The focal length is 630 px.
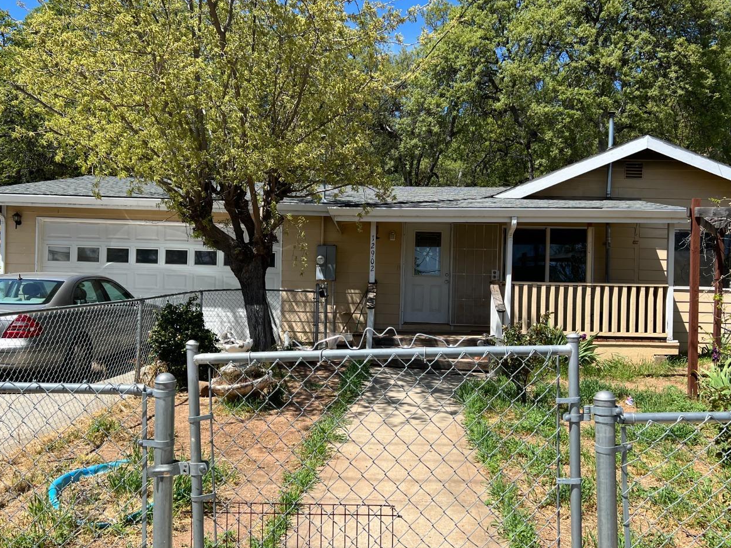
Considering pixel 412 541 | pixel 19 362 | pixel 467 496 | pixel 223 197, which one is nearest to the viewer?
pixel 412 541

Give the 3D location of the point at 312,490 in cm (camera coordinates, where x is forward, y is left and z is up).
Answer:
(480, 41, -167)

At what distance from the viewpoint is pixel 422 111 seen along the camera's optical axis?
26.3 m

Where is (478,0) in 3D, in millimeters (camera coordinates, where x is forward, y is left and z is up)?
(26014, -4644, 11210)

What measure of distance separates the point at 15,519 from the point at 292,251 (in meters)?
8.90

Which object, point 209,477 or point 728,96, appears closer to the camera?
point 209,477

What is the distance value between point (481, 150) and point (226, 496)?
24.0m

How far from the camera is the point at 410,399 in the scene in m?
8.14

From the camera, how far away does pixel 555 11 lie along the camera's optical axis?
79.7 feet

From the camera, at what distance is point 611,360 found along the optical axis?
10758 mm

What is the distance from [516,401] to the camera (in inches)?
295

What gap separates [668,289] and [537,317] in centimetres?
231

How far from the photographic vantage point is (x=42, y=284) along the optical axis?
888 cm

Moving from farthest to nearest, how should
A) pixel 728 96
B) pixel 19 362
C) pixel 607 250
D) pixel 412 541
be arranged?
pixel 728 96, pixel 607 250, pixel 19 362, pixel 412 541

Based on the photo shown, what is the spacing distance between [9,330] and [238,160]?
334cm

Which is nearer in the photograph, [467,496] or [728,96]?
[467,496]

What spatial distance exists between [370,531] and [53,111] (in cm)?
774

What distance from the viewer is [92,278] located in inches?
379

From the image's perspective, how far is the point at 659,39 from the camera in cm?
2353

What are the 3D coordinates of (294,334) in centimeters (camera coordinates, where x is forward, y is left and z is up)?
(1259, 142, -122)

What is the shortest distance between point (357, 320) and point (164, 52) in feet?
21.5

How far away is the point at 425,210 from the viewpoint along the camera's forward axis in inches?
434

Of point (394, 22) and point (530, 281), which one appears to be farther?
point (530, 281)
